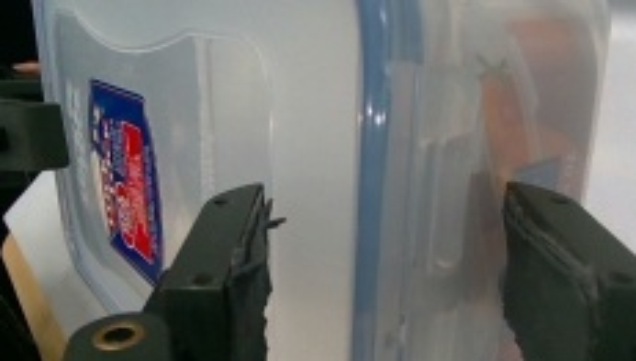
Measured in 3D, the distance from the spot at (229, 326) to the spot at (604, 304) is 44 millimetres.
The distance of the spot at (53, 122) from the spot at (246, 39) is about 129 millimetres.
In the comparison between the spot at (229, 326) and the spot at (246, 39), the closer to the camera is the spot at (229, 326).
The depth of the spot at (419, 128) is 81 millimetres.
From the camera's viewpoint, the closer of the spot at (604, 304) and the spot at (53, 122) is the spot at (604, 304).
